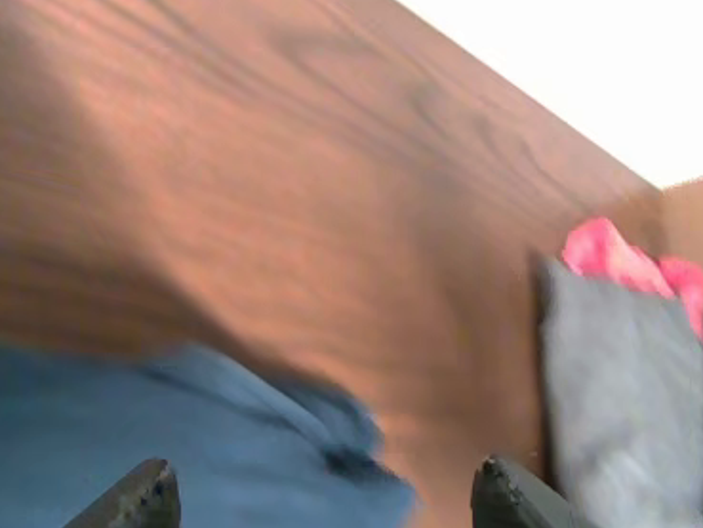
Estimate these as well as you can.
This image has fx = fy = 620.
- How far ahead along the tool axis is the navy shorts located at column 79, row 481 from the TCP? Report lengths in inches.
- 4.4 inches from the fingertips.
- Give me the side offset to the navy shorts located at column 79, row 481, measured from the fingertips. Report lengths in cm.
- Something like 9.8 centimetres left.
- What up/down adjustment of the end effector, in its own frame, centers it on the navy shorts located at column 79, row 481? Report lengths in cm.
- The gripper should go 11.0 centimetres down.
